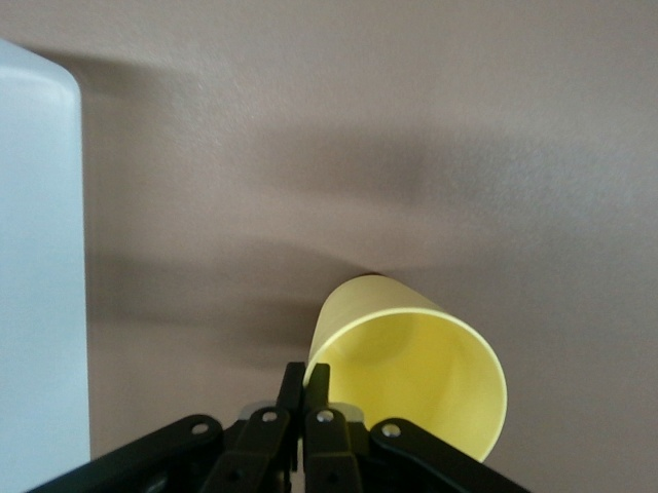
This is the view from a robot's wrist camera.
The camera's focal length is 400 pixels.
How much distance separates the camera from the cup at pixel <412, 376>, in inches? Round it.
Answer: 8 in
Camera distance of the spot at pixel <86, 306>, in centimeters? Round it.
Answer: 21 cm
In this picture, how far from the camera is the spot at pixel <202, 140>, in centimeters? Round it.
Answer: 19 cm
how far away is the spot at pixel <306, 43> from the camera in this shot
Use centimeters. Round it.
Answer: 19 cm
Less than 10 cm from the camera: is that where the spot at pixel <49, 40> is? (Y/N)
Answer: N
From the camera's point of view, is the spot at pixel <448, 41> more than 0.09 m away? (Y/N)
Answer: Y
